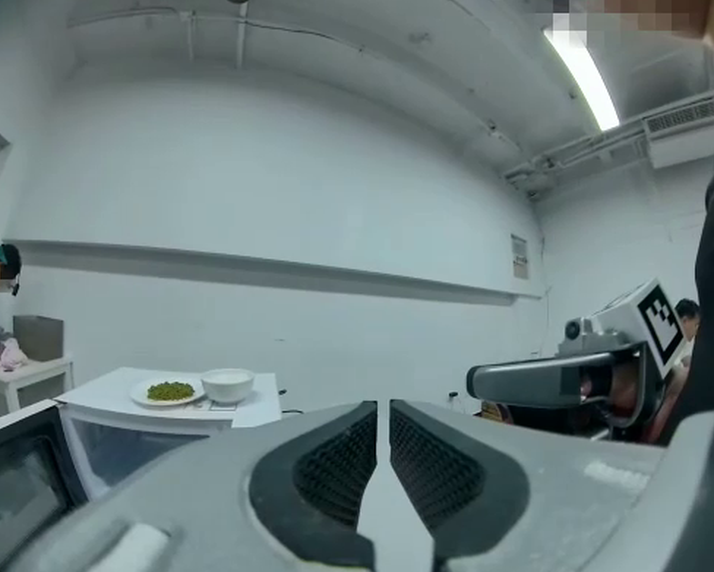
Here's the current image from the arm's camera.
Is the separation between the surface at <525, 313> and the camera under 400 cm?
yes
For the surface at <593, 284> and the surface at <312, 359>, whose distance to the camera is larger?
the surface at <593, 284>
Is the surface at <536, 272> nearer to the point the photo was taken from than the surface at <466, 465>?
no
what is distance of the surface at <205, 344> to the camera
125 cm
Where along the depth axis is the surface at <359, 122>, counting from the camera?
166 cm
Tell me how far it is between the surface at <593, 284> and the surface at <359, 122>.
337 cm
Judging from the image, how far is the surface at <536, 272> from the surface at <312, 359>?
317 cm
